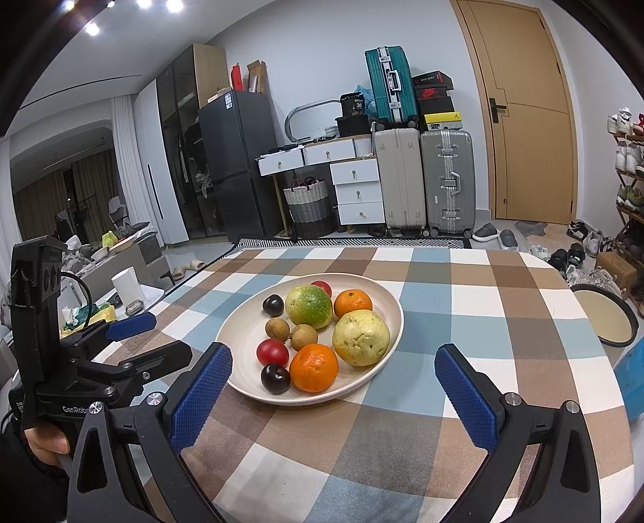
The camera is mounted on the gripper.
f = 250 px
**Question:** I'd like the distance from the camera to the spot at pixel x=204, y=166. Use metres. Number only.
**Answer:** 2.15

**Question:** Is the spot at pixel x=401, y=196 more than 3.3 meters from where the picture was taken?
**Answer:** nope

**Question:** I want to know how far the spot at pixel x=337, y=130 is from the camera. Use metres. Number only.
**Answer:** 1.71

